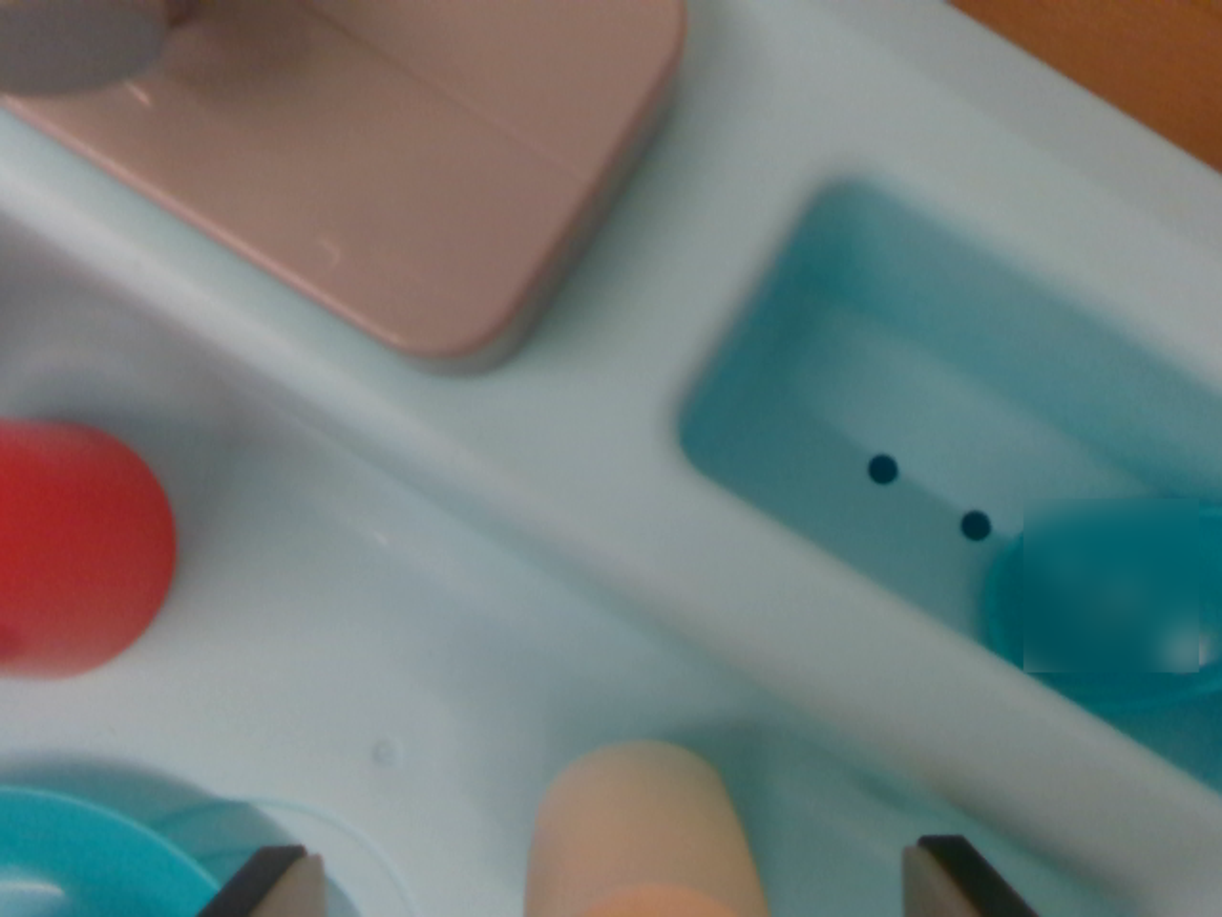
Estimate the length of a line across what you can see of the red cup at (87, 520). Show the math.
True span: about 3.7 cm
Opposite edges: (87, 428), (87, 669)
Span in pixels = 669 - 428 = 241 px
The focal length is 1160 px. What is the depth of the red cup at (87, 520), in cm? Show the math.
Depth = focal length * true span / span in pixels = 1160 * 3.7 / 241 = 17.8 cm
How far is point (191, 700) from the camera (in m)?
0.187
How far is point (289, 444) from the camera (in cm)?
18.9
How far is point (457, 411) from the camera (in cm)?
12.9
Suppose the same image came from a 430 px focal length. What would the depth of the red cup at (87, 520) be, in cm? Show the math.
Depth = focal length * true span / span in pixels = 430 * 3.7 / 241 = 6.6 cm
